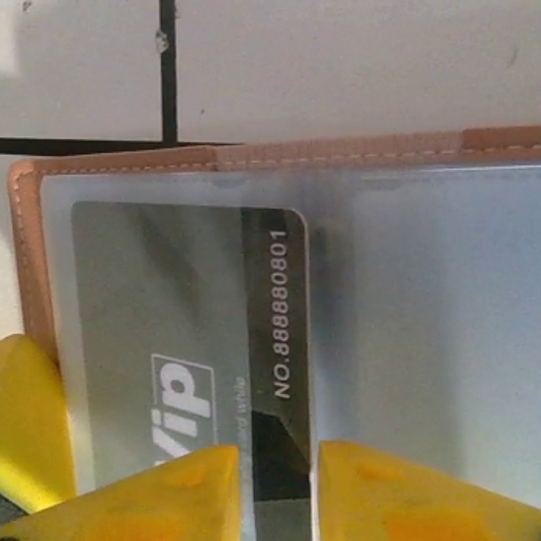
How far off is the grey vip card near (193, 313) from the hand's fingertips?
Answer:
~31 mm
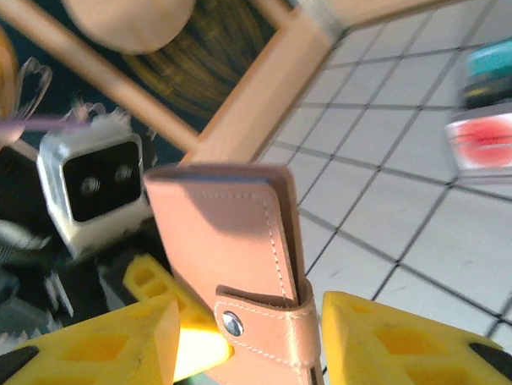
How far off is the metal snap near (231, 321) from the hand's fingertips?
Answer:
~37 mm
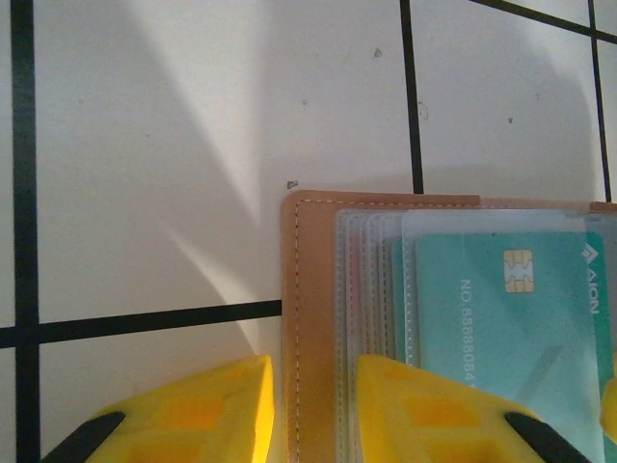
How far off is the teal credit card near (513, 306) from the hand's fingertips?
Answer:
~56 mm
